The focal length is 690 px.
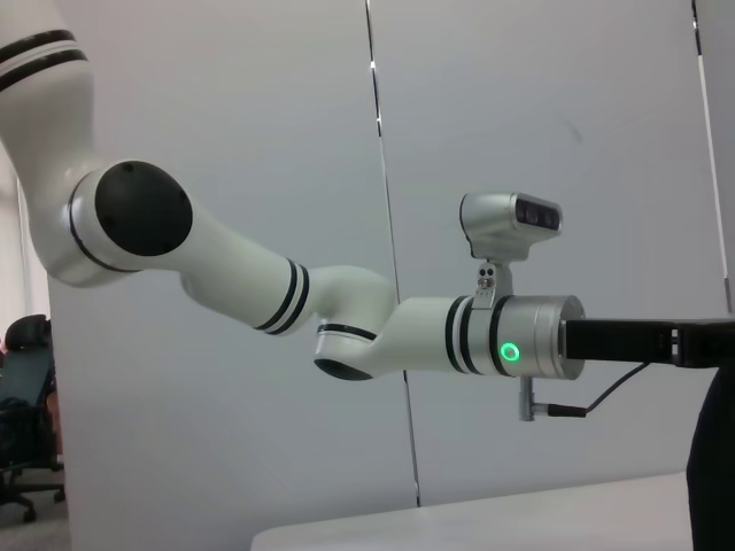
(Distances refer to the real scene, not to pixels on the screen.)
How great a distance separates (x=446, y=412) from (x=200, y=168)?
0.435 metres

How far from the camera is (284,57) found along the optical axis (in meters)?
0.884

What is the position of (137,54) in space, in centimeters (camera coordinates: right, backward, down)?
(-29.5, -87.0, -27.7)

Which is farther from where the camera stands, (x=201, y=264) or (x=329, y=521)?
(x=329, y=521)

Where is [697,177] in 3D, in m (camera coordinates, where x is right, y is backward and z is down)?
(0.418, -0.911, -0.130)

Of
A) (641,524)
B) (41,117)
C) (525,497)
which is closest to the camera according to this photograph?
(41,117)

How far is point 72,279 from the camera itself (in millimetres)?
467

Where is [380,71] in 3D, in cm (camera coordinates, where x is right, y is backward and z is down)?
(0.7, -89.2, -26.3)

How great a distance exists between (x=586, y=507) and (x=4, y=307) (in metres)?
3.227

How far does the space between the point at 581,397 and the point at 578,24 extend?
482mm

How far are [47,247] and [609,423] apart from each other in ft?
2.304

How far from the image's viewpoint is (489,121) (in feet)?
2.940

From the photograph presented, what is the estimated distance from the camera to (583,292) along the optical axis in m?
0.894

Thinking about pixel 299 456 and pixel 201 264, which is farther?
pixel 299 456

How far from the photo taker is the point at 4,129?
1.434ft

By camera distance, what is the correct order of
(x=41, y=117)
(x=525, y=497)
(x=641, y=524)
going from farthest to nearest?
1. (x=525, y=497)
2. (x=641, y=524)
3. (x=41, y=117)

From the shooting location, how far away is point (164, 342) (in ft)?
2.782

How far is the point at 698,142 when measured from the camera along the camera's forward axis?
91.3 centimetres

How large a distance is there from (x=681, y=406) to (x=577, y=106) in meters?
0.409

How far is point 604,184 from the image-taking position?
902 mm

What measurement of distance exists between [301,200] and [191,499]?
388 millimetres

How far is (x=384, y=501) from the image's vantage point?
0.861 m
